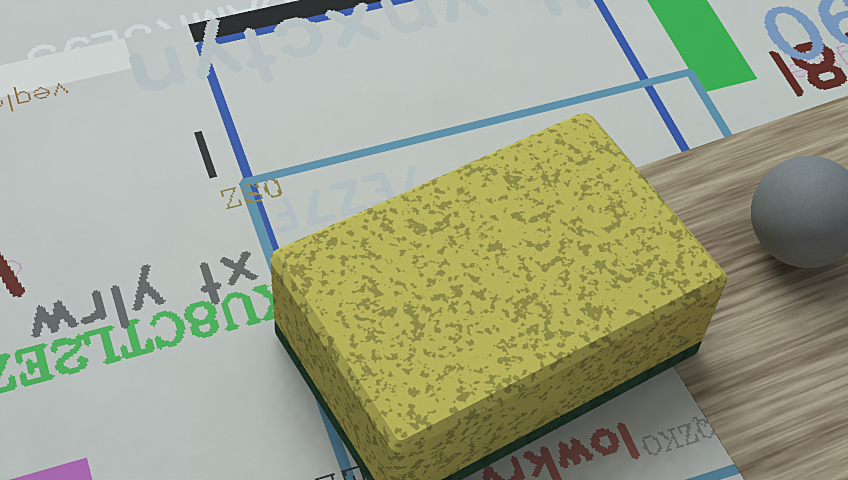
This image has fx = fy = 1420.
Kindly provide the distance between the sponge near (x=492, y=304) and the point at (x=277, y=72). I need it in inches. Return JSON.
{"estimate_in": 5.0}
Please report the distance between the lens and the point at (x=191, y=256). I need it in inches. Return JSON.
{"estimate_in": 15.6}
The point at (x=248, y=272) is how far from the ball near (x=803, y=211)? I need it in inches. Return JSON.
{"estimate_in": 6.0}
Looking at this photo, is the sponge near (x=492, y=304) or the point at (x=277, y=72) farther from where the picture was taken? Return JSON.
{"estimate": "point at (x=277, y=72)"}
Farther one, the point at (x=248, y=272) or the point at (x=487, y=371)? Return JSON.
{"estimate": "point at (x=248, y=272)"}
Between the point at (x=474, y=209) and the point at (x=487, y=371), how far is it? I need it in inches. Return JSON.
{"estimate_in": 1.9}
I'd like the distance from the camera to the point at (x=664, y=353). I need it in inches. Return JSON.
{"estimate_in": 14.6}
